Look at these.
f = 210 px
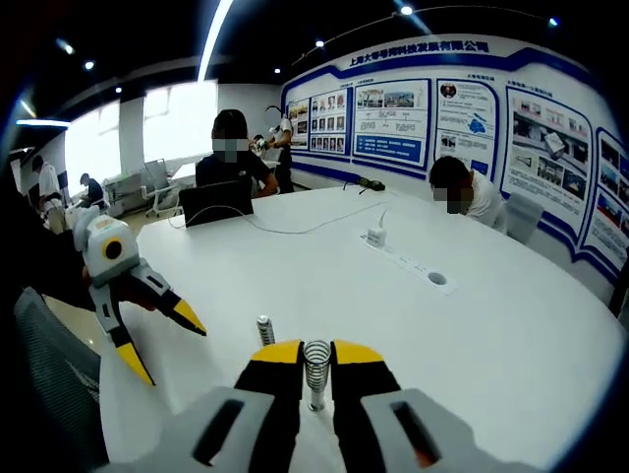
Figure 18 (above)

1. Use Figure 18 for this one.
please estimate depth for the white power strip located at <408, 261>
Somewhere near 16.3 inches.
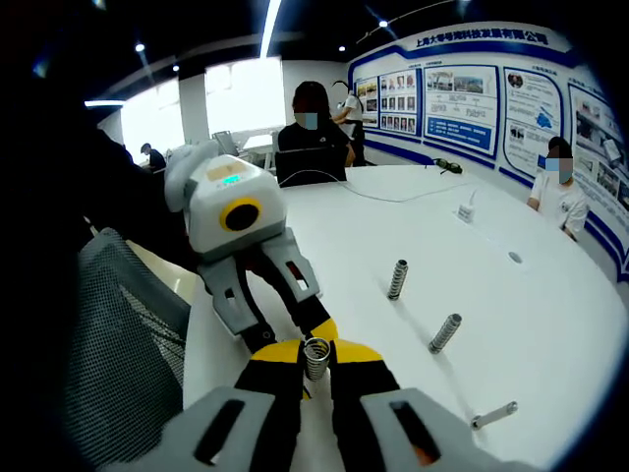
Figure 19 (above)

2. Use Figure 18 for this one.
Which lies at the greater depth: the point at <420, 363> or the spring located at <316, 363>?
I think the point at <420, 363>.
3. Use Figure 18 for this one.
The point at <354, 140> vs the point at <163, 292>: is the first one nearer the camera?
Nope
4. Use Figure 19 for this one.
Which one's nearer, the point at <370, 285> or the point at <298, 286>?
Pretty sure it's the point at <298, 286>.
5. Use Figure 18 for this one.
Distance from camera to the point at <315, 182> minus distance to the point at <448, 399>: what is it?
142.1 inches farther.
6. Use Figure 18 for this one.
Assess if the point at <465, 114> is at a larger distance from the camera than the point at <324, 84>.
Nope
